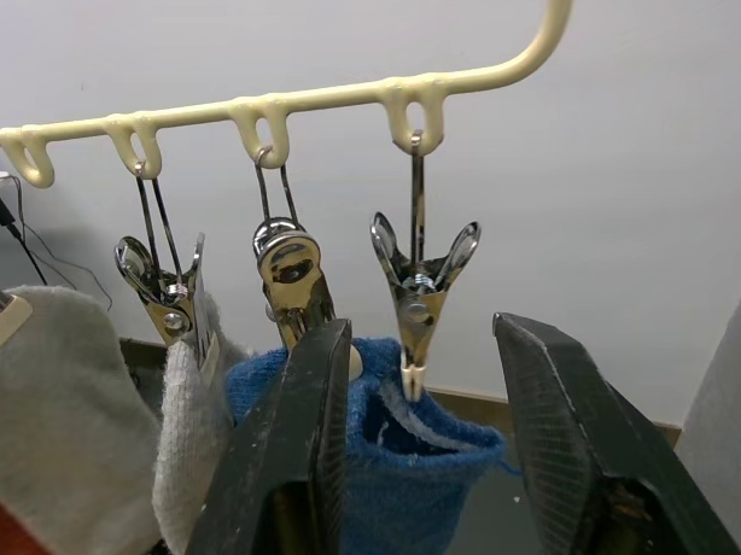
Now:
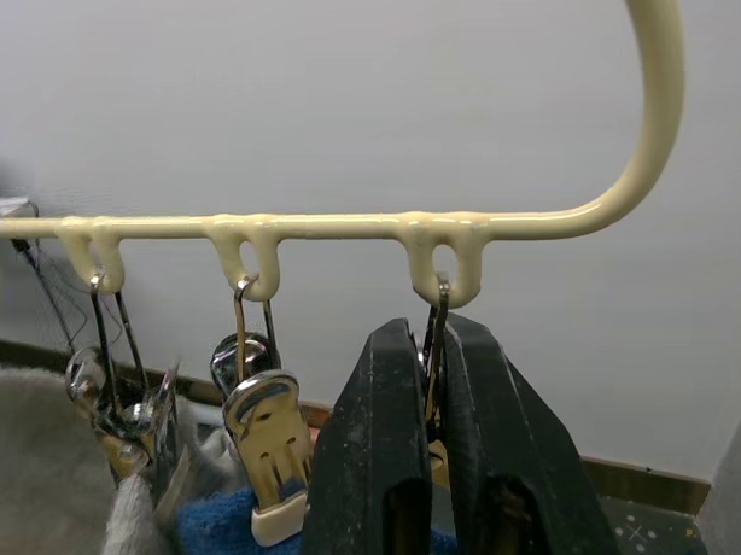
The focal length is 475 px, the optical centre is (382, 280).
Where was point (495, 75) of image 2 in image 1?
[473, 33]
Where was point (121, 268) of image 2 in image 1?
moved
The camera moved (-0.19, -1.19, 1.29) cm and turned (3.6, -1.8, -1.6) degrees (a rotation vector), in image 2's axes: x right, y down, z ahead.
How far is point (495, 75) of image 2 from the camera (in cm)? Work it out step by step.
Same point in image 1: (473, 33)
Lens distortion: small
Corrected for the turn = (473, 33) rotated by (-3.6, 1.8, 1.6) degrees = (492, 71)
Parallax in y = 71 - 75 = -4 px, too small to triangulate
Estimated depth ~ 63.6 cm
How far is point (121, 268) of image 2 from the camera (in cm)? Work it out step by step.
Same point in image 1: it moved, so can't triangulate
Estimated depth ~ 12.8 cm
